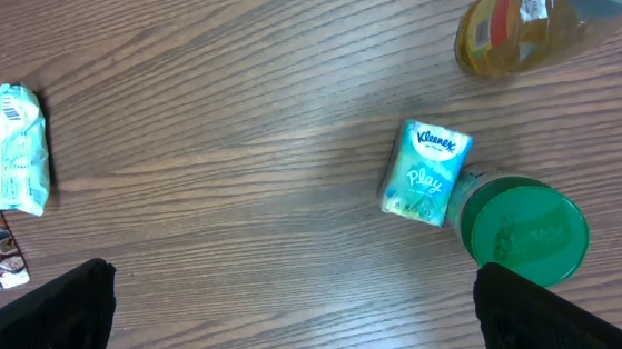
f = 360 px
- What would you say the width of the teal-and-white wrapper at (431, 150) is?
- 4.9 cm
- I'm wondering how far the teal-and-white wrapper at (431, 150) is from the green-lidded jar at (520, 225).
- 7.6 cm
- How long would the teal-and-white wrapper at (431, 150) be if I held it up to a ruler?
- 7.2 cm
- Checking: how far is the green-lidded jar from my camera right now?
- 21.4 cm
